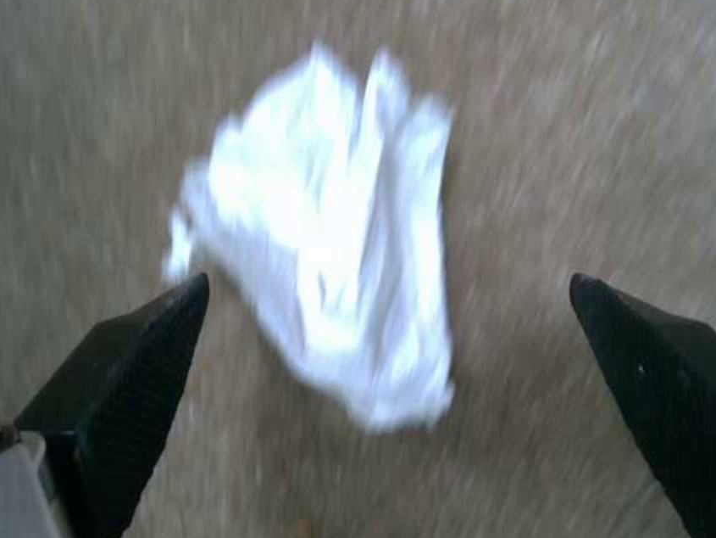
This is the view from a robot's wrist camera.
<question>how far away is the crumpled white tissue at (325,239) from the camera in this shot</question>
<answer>5.4 inches, roughly.</answer>
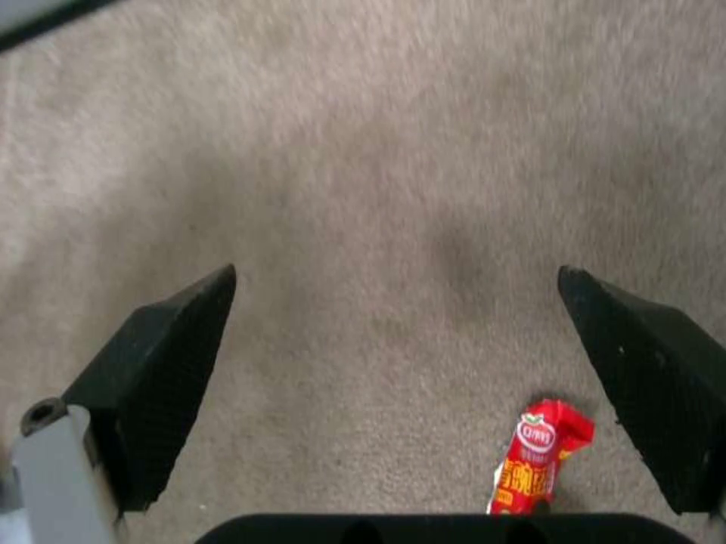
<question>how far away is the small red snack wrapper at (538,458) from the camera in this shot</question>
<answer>8.6 inches, roughly.</answer>
